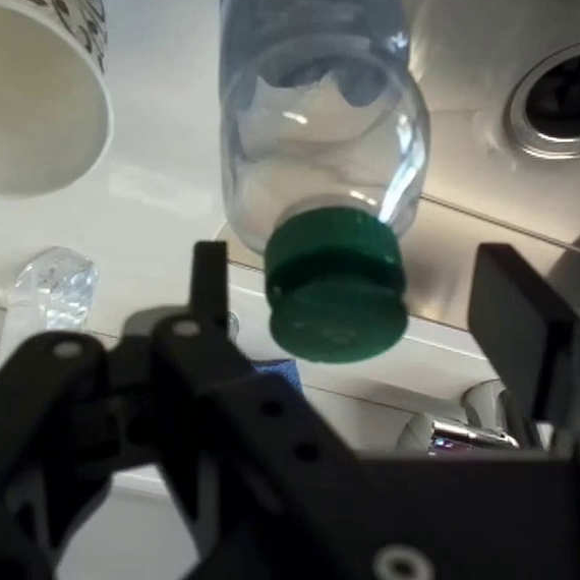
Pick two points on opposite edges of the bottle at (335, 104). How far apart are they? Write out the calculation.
Physical size ≈ 5.0 cm
Opposite edges: (221, 104), (423, 104)
Apparent size = 423 - 221 = 202 px
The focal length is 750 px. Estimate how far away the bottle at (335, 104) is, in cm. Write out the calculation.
Distance = focal length × physical size / apparent size = 750 × 5.0 / 202 = 18.6 cm
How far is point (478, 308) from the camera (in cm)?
16.6
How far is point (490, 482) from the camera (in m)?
0.094
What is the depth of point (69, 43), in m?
0.239
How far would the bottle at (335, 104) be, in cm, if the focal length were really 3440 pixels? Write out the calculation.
Distance = focal length × physical size / apparent size = 3440 × 5.0 / 202 = 85.1 cm
